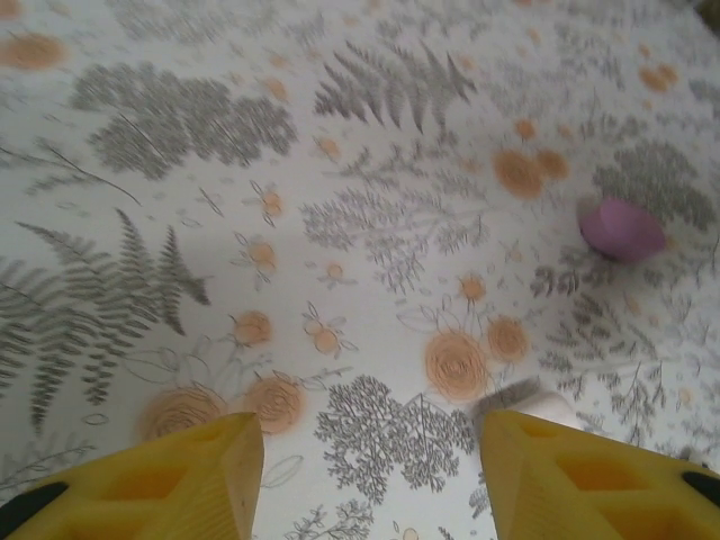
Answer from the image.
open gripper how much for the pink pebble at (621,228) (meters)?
0.044
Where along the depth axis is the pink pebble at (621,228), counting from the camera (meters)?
0.317
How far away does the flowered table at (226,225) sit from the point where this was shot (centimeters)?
24.7
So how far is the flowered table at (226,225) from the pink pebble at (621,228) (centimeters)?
27.4
